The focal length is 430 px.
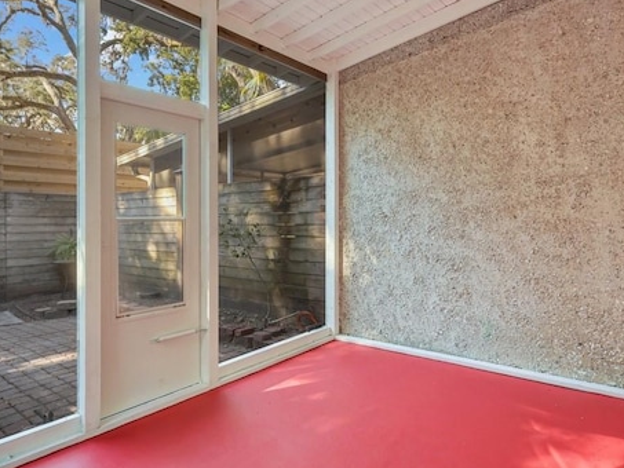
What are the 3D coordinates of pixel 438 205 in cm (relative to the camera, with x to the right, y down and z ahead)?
(112, -26, 383)

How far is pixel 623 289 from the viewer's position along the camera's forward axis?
10.1 ft

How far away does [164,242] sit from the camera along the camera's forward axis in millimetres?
2974

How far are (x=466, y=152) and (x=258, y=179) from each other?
90.5 inches

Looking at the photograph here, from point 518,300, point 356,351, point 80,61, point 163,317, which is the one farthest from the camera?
point 356,351

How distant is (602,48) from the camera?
3087 mm

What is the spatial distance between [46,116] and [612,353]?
402 centimetres

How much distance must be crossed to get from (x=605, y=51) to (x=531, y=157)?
0.86 meters

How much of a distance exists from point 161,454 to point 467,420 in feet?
5.91

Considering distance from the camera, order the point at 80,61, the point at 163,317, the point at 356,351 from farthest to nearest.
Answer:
the point at 356,351, the point at 163,317, the point at 80,61

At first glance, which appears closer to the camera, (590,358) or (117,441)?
(117,441)

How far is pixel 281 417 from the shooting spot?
9.01 ft

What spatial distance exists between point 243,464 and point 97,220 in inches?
61.0

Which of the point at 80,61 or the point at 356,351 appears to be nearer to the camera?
the point at 80,61

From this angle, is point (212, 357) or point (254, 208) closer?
point (212, 357)

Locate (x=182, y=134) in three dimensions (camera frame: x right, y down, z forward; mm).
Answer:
(-928, -717, 3019)

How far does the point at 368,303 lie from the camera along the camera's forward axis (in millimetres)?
4343

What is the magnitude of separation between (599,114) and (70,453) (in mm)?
4014

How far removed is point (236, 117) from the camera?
14.1ft

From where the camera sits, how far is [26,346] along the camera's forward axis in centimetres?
299

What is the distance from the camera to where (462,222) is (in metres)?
3.72

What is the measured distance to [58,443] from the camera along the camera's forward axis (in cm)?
234

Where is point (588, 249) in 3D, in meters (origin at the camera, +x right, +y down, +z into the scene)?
(2.01, 0.11, 3.19)
